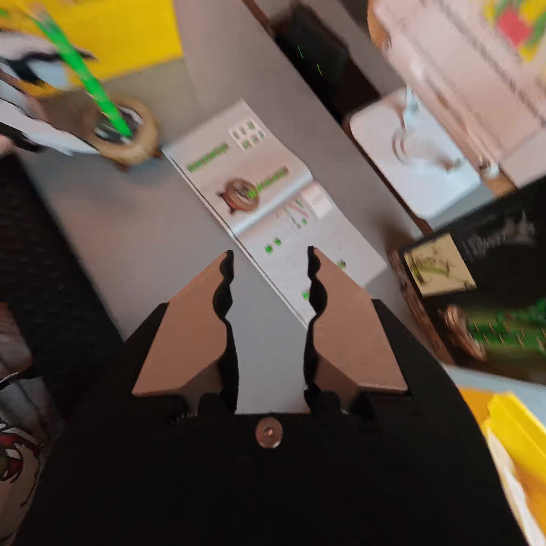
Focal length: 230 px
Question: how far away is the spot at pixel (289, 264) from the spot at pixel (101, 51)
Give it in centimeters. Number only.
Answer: 45.8

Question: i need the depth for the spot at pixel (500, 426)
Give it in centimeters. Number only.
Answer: 29.9

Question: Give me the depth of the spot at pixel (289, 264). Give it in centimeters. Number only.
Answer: 37.2

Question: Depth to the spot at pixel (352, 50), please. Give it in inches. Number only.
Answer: 18.2

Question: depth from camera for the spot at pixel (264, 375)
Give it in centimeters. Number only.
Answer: 33.8

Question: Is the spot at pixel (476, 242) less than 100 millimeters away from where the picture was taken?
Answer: nope

